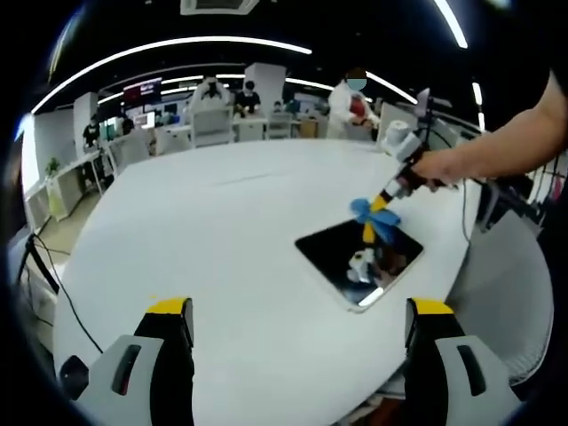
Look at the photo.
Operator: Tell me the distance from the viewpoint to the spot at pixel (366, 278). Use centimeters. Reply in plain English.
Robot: The distance from the camera to the spot at pixel (366, 278) is 26.4 centimetres.
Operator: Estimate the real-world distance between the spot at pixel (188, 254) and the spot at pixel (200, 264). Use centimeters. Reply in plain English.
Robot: The real-world distance between the spot at pixel (188, 254) and the spot at pixel (200, 264) is approximately 3.6 centimetres.
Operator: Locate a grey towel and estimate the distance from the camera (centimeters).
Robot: I'd need a view that shows the grey towel, and this one doesn't.
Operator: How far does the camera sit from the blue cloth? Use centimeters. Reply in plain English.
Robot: Seen from the camera, the blue cloth lies at a depth of 39.3 centimetres.
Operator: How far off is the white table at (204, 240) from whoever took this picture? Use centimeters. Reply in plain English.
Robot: The white table at (204, 240) lies at roughly 32.1 centimetres from the camera.
